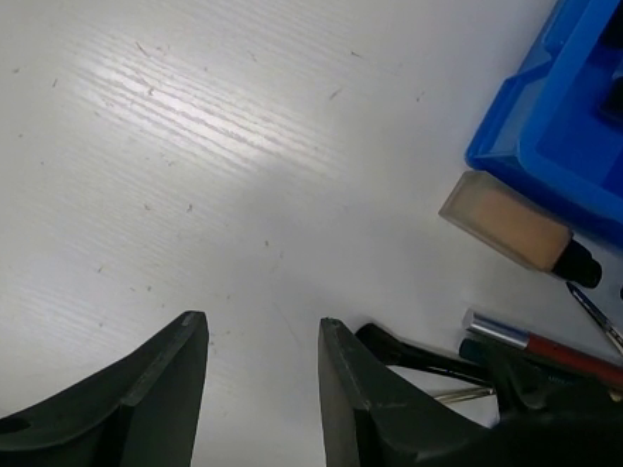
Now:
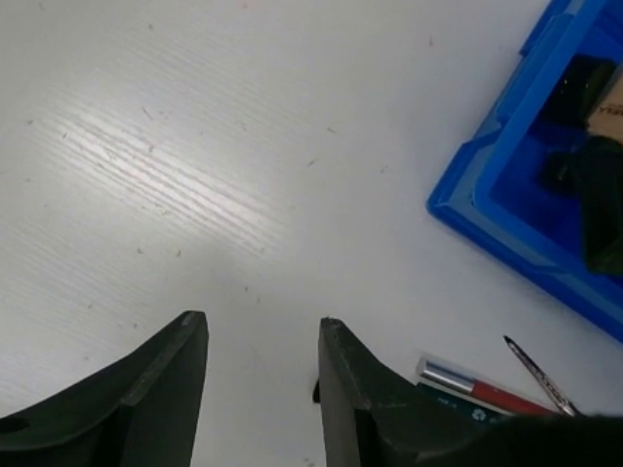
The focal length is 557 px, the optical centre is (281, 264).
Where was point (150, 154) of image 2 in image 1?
[150, 97]
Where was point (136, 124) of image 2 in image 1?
[131, 64]
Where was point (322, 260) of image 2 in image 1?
[351, 206]
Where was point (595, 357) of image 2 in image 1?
out of view
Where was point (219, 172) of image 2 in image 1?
[228, 113]
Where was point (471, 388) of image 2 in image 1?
[525, 343]
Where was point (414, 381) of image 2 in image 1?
[459, 340]
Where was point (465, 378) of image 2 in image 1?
[519, 332]
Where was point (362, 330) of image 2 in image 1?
[399, 283]
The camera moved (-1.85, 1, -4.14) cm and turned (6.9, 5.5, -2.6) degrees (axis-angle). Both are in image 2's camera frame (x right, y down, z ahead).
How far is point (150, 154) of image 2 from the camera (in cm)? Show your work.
In image 1: (150, 97)
Lens distortion: small
Corrected for the turn = (150, 97) rotated by (-6.9, -5.5, 2.6) degrees = (103, 158)
Parallax in x = 103 - 150 = -47 px
Pixels from centre = 103 - 281 = -178 px
Depth = (focal length * move right - pixels from centre * move ahead) / parallax = (557 * (-1.85) - (-178) * (-4.14)) / (-47) = (-1030.45 - 736.92) / (-47) = -1767.37 / (-47) = 37.6 cm
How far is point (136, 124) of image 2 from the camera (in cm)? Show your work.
In image 1: (131, 64)
Lens distortion: small
Corrected for the turn = (131, 64) rotated by (-6.9, -5.5, 2.6) degrees = (86, 125)
Parallax in x = 86 - 136 = -50 px
Pixels from centre = 86 - 281 = -195 px
Depth = (focal length * move right - pixels from centre * move ahead) / parallax = (557 * (-1.85) - (-195) * (-4.14)) / (-50) = (-1030.45 - 807.3) / (-50) = -1837.75 / (-50) = 36.8 cm
